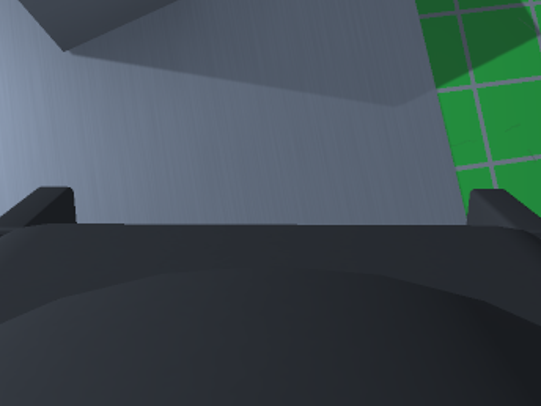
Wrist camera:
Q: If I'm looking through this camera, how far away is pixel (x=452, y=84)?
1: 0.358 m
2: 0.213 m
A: 2
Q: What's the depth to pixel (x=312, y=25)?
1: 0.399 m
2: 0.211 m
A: 2
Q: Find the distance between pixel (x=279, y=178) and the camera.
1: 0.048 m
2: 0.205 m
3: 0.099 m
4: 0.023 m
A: 2
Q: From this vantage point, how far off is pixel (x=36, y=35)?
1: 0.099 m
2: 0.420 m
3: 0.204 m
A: 3
